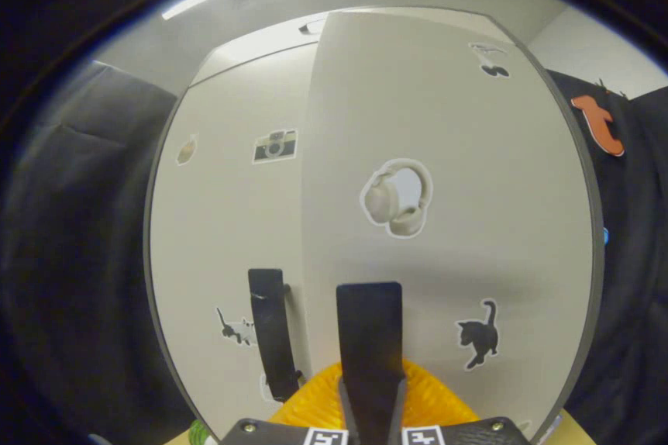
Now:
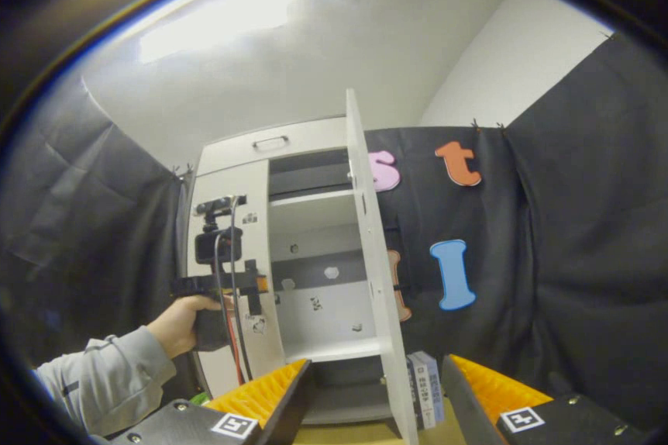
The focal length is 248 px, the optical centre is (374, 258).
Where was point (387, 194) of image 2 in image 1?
hidden
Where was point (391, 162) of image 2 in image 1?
hidden
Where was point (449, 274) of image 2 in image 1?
hidden
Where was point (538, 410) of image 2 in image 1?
on the gripper
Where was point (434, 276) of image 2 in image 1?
hidden
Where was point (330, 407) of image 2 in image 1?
hidden
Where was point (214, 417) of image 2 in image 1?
on the gripper
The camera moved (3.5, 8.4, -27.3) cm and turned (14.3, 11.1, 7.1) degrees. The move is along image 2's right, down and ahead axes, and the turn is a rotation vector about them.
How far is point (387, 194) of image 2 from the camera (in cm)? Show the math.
Match in image 1: hidden, so can't triangulate
Estimated depth ≈ 104.5 cm
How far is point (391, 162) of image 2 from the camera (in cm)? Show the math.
Match in image 1: hidden, so can't triangulate
Estimated depth ≈ 107.6 cm
